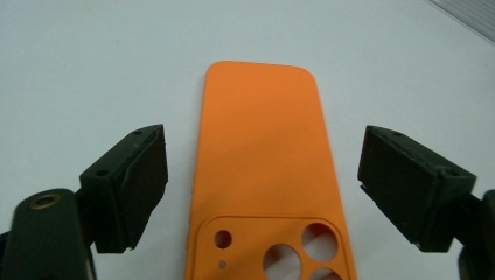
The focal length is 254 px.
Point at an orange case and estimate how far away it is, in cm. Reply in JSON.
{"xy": [265, 175], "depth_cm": 13.2}
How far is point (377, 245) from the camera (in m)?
0.131
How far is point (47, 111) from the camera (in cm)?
14.9
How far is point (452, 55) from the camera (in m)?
0.228
